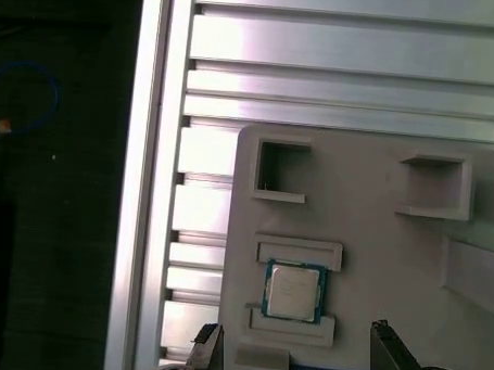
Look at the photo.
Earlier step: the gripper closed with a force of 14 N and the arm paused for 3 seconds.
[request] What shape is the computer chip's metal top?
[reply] Roughly square
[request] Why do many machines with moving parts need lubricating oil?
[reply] Oil reduces friction between moving parts, so they wear less and stay cooler.
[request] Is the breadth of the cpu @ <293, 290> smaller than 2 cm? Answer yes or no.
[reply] no
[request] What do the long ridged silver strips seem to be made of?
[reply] They seem to be made of metal, probably aluminium.
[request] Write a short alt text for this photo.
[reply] Processor held in a grey fixture on a ridged metal surface
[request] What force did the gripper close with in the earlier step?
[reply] 14 N
